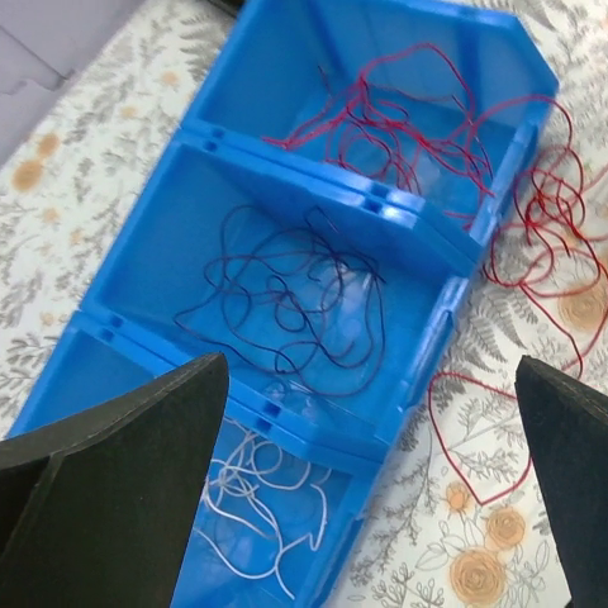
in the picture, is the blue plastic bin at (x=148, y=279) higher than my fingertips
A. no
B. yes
B
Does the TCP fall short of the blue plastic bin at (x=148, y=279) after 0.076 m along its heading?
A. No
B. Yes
B
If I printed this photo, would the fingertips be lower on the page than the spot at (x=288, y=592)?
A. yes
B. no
B
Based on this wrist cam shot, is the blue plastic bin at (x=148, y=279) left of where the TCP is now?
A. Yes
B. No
A
